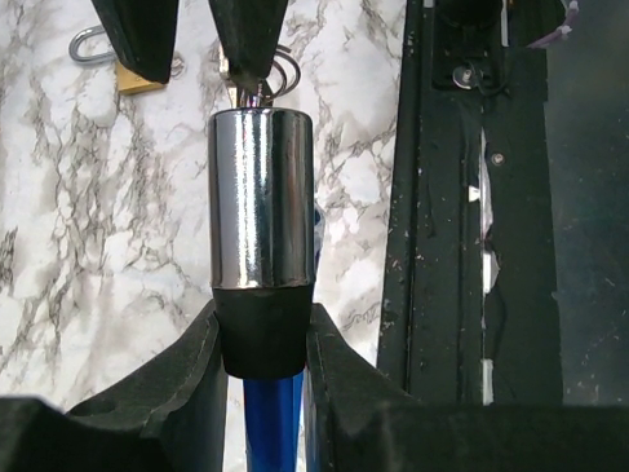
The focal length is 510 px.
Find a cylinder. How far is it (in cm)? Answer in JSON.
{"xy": [260, 148], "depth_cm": 10.7}
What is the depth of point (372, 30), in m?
0.559
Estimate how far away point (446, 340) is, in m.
0.436
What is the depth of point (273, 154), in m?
0.107
